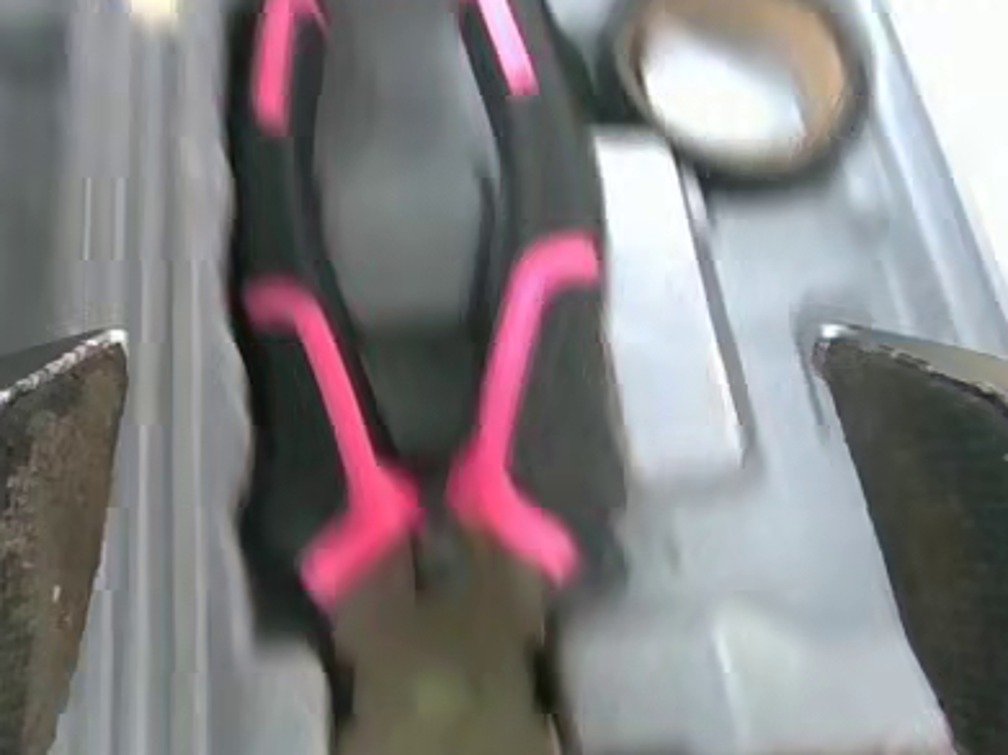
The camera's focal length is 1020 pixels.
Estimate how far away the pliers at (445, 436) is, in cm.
13.3
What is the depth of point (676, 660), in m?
0.13
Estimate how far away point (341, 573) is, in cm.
12.6
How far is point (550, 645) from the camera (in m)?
0.13
